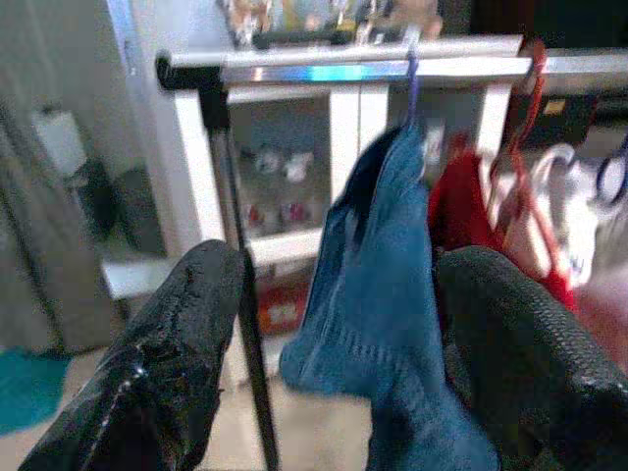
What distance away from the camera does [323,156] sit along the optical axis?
2.841 feet

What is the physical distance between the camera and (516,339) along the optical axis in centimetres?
7.0

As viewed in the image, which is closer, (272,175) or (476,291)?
(476,291)

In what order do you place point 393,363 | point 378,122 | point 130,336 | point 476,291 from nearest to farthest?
point 130,336 → point 476,291 → point 393,363 → point 378,122

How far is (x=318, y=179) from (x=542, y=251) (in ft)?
2.138

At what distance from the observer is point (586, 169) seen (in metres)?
0.329

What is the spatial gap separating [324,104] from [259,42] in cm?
16.8

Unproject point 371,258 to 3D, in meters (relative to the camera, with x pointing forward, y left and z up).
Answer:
(0.258, -0.037, -0.018)

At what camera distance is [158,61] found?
30.0cm

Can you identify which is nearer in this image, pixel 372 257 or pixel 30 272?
pixel 372 257

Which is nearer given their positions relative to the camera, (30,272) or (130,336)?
(130,336)

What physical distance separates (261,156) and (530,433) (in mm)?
901

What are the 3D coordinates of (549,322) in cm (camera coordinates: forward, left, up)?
(6.7, -4.0, -1.5)

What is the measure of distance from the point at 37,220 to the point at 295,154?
645 mm

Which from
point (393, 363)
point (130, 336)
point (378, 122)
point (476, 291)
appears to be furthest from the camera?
point (378, 122)

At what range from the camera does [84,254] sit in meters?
1.033

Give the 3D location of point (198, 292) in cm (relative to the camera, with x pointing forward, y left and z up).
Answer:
(7.5, 2.2, -1.2)

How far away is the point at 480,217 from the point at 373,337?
0.474 ft

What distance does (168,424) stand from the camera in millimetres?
62

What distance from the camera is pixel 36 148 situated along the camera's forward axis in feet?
3.013

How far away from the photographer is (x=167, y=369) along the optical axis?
0.202 ft

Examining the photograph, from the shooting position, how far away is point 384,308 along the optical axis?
9.73 inches

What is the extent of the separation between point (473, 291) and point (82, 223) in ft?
3.699
